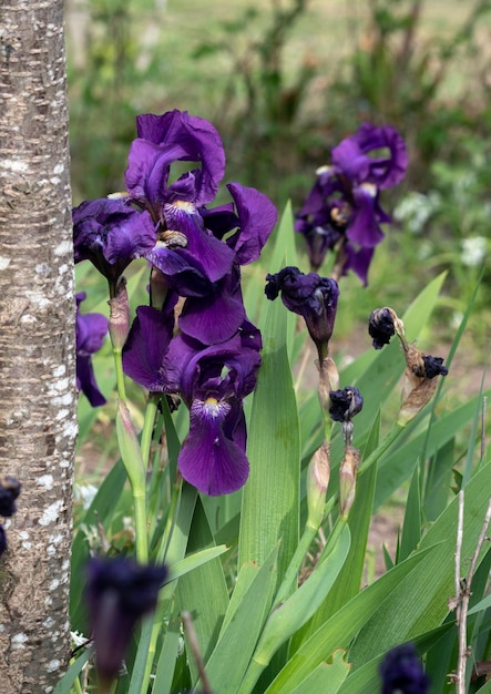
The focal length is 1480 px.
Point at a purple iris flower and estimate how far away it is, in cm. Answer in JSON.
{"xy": [201, 394], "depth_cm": 101.3}
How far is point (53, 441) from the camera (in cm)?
101.2
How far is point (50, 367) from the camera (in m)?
1.000
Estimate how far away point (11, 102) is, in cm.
95.9
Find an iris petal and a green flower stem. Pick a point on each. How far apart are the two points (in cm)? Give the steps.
Iris petal: pixel (212, 452), depth ≈ 100.1 cm
Green flower stem: pixel (134, 476), depth ≈ 100.1 cm
Offset in the image plane ≈ 5.5 cm
Depth offset = 100.1 − 100.1 = 0.0 cm
Straight-line distance = √(offset in the image plane² + depth offset²) = √(5.5² + 0.0²) = 5.5 cm
